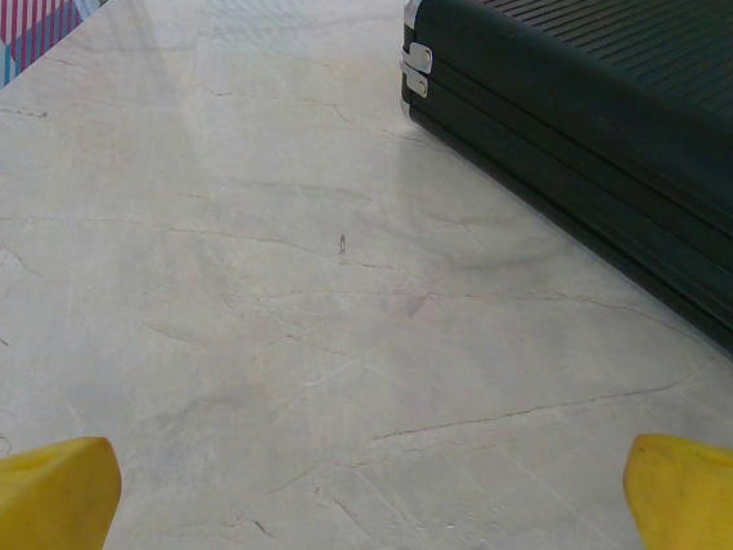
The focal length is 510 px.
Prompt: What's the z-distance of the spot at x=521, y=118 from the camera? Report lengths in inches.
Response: 7.4 inches

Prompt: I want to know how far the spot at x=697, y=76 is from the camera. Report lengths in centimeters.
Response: 15.5 centimeters

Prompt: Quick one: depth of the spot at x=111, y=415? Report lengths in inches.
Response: 6.3 inches

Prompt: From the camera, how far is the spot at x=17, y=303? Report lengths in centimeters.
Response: 18.9 centimeters

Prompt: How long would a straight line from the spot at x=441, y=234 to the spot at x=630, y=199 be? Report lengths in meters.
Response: 0.071 meters

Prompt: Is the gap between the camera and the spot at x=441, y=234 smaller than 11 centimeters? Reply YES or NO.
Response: NO

